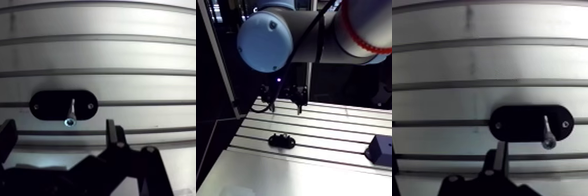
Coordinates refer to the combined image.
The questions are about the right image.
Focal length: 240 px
gripper aperture needed for the black oval holder @ (x=520, y=120)? Give it in centimeters.
In reality, the black oval holder @ (x=520, y=120) is 4.5 cm wide.
What distance separates the black oval holder @ (x=520, y=120) from the camera? Give it in centimeters.
Relative to the camera, the black oval holder @ (x=520, y=120) sits at a depth of 28.8 cm.
I'm curious how long the black oval holder @ (x=520, y=120) is. Give it in centimeters.
Along its longest axis, the black oval holder @ (x=520, y=120) measures 10.5 cm.
